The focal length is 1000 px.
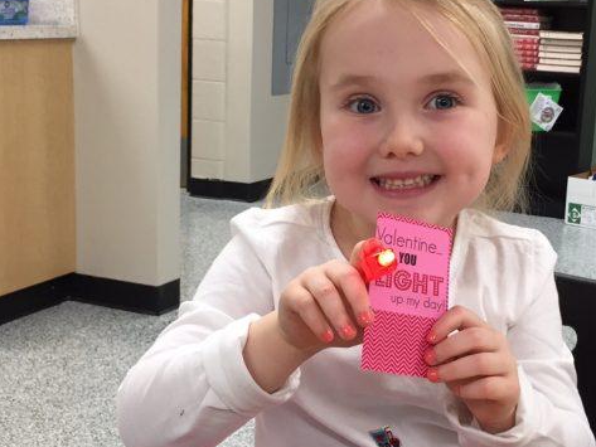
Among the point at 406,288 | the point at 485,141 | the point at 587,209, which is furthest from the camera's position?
the point at 587,209

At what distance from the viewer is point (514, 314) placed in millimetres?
962

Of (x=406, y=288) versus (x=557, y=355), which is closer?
(x=406, y=288)

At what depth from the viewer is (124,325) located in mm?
3217

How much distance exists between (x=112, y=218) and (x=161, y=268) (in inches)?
9.3

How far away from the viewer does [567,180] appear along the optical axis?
16.4 ft

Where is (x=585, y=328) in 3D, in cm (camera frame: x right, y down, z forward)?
(31, 11, 104)

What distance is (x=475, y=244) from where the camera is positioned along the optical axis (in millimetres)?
1020

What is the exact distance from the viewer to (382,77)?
905 mm

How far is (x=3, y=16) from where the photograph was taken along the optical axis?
320cm

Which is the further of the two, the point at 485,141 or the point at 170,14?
the point at 170,14

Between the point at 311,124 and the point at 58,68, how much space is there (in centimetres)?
239

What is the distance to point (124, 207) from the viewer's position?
3.34m

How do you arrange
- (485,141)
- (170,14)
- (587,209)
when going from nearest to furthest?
(485,141)
(170,14)
(587,209)

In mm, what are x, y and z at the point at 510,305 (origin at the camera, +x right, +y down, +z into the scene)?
(209, 80, 966)

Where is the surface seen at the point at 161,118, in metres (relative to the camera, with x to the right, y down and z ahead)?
(-0.43, -0.33, 3.26)

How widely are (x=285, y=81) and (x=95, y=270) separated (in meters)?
2.31

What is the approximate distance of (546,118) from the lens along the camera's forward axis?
5.10 meters

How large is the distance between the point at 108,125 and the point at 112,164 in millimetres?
127

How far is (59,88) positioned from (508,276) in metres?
2.55

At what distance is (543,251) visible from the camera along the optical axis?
1013 millimetres

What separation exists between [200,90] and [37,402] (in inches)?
113

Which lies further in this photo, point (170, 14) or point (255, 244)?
point (170, 14)
